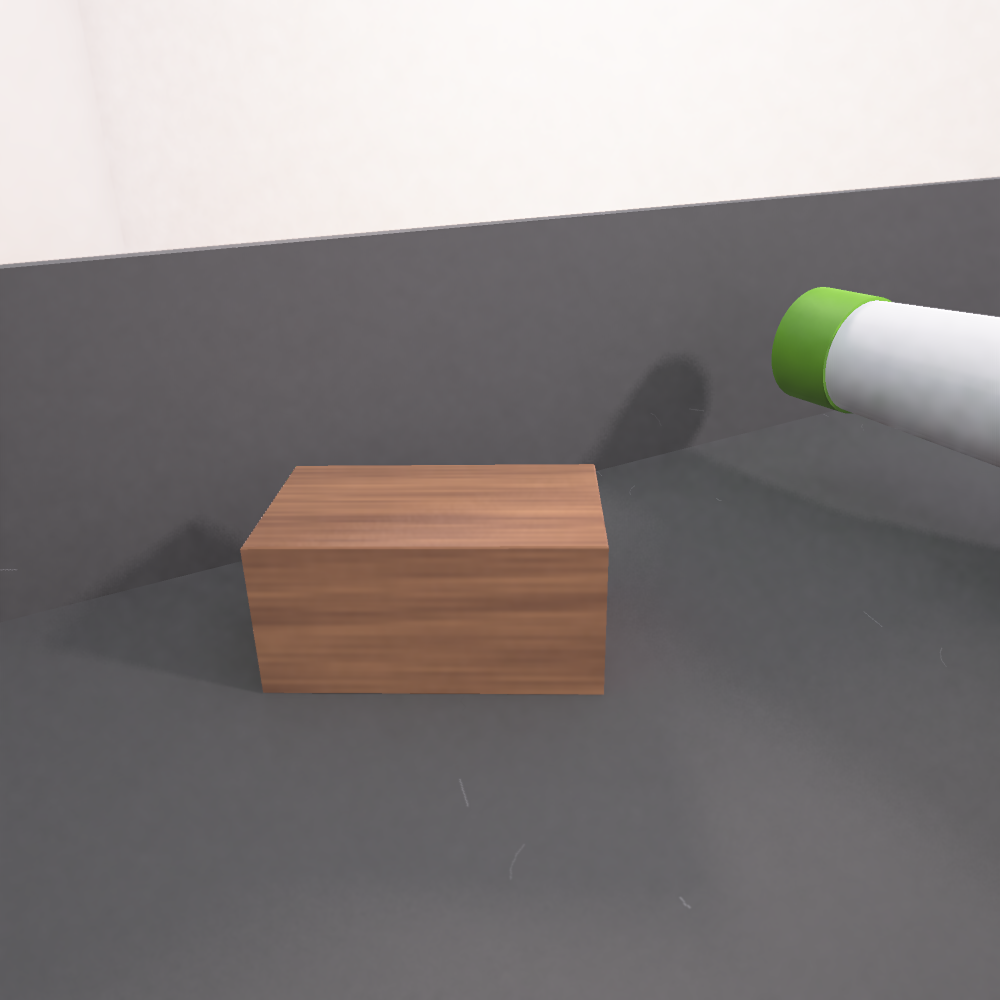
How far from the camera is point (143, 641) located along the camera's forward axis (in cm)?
17.6

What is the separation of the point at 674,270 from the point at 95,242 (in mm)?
4035

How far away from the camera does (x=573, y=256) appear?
225 mm

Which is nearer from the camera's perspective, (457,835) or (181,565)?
(457,835)

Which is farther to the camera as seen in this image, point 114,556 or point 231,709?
point 114,556

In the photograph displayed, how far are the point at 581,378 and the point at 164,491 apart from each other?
0.113 meters

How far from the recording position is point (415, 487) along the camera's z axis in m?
0.169

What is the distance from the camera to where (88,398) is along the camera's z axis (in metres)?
0.178

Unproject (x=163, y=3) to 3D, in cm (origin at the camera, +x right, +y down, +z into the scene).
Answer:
(-127.1, -187.5, 327.4)

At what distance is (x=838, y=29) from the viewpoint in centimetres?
232.0

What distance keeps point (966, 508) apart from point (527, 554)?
0.466 feet

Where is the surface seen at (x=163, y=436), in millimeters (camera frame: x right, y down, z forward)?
(-73, -14, 188)

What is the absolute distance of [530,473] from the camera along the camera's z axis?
0.573ft

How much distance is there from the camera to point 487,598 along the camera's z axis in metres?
0.149

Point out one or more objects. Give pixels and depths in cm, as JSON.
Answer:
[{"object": "block", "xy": [431, 580], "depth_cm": 14.8}]

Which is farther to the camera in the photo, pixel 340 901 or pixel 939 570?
pixel 939 570

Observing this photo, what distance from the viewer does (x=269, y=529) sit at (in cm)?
15.3

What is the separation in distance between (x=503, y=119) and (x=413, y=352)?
9.476 ft
